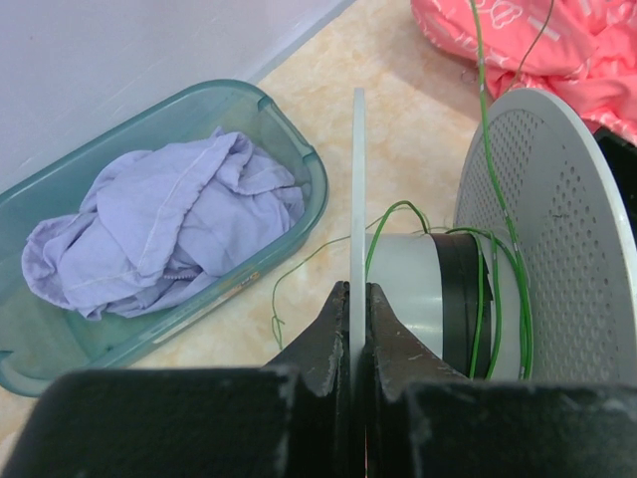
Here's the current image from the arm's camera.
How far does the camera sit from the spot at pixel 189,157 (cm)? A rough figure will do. 49 cm
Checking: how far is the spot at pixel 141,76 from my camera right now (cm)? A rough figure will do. 55 cm
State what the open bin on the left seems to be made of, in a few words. Translucent plastic
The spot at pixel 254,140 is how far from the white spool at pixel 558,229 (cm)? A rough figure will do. 46 cm
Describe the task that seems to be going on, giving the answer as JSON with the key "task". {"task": "gripping a spool by the thin edge of its rim"}
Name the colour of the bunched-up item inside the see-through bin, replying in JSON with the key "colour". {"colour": "lavender"}
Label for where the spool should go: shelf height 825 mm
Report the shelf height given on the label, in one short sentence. The shelf height is 825 mm.
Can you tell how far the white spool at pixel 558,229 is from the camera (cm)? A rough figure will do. 12 cm
